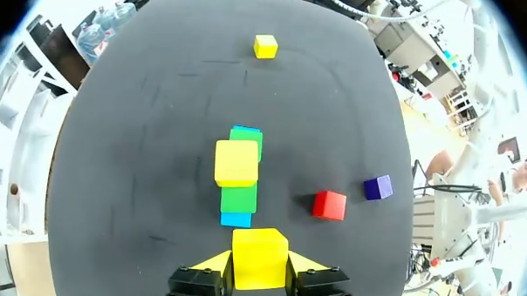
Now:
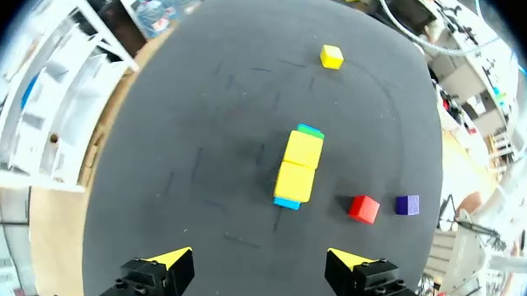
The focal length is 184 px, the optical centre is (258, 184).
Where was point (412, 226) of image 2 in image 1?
[387, 209]
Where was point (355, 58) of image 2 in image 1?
[292, 43]
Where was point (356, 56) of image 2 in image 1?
[293, 40]
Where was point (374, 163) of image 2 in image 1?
[331, 151]
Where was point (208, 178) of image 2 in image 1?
[148, 207]
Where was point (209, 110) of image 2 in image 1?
[139, 131]
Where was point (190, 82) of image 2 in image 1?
[118, 104]
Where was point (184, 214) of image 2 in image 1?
[134, 251]
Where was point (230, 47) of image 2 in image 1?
[157, 58]
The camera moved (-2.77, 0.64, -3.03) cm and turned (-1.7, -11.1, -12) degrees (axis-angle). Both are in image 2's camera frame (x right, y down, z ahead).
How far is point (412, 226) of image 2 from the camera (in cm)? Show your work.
Same point in image 1: (387, 209)
Lens distortion: too large to triangulate
Estimated depth ≈ 23.4 cm
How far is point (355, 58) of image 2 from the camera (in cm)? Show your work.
Same point in image 1: (292, 43)
Lens distortion: too large to triangulate
Estimated depth ≈ 27.5 cm
